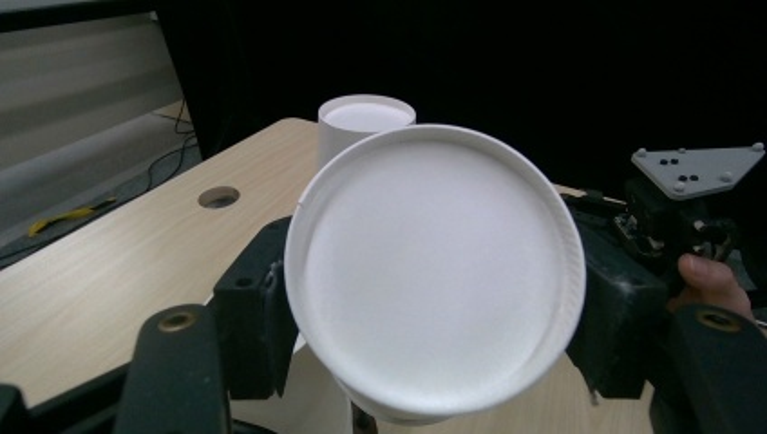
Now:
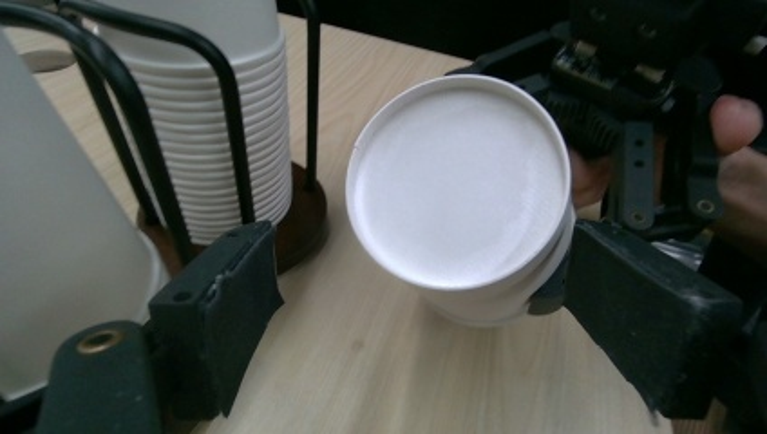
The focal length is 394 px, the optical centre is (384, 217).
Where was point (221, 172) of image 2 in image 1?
hidden
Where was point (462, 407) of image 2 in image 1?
out of view
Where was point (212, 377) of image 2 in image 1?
on the gripper
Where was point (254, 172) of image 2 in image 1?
hidden
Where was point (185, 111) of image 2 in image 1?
hidden
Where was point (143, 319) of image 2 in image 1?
on the gripper
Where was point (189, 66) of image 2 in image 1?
hidden
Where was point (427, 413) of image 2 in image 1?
out of view
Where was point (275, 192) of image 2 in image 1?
hidden
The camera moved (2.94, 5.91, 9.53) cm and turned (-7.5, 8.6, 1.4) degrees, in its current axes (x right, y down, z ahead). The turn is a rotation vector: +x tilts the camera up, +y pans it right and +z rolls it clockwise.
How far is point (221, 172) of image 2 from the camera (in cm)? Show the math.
Same point in image 1: hidden, so can't triangulate
Depth: about 17.8 cm
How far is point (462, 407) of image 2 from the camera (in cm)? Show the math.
Same point in image 1: out of view, so can't triangulate
Depth: about 17.7 cm
